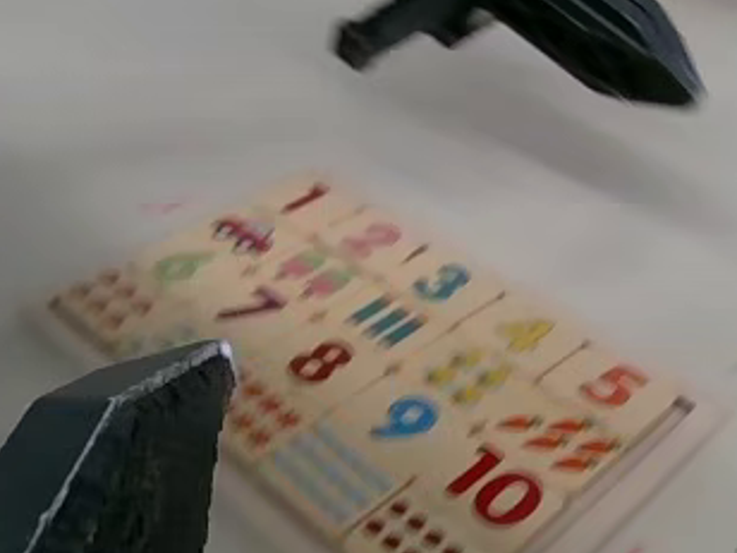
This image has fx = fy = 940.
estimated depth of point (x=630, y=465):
26.1 cm
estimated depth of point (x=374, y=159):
40.4 cm
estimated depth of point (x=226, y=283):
33.3 cm
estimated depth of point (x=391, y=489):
25.5 cm
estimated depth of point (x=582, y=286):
33.0 cm
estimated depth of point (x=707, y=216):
36.1 cm
